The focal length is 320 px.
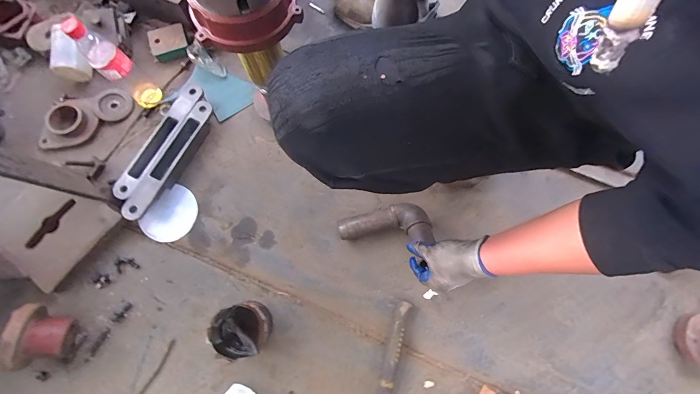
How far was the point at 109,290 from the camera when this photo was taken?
68.9 centimetres

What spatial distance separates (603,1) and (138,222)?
0.82 m

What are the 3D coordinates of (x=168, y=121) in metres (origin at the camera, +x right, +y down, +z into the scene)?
(-0.412, -0.171, 0.738)

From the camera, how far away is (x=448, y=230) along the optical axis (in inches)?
29.04

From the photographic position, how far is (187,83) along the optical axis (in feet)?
2.61

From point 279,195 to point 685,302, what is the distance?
92.7 centimetres

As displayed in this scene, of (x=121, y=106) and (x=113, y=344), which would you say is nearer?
(x=113, y=344)

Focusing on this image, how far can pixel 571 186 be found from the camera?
0.76 metres

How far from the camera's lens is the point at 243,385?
0.65 metres

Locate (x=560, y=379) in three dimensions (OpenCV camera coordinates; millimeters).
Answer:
(431, 372, 663)

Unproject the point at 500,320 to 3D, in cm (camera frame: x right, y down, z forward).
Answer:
(31.7, 26.1, 68.4)

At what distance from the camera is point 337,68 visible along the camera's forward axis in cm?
31.8

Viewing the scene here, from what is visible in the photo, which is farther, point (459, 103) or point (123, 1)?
point (123, 1)

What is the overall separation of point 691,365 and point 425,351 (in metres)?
0.55

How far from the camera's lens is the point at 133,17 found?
841 mm

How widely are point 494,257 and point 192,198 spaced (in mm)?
632

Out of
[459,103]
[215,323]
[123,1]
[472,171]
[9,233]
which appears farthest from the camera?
[123,1]

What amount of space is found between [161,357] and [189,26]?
2.535 feet

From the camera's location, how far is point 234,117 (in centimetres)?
78.9

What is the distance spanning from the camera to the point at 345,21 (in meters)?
0.85

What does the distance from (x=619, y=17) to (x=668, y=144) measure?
16.9cm

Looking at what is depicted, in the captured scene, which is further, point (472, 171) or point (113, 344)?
point (113, 344)

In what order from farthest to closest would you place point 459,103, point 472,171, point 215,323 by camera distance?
point 215,323 → point 472,171 → point 459,103
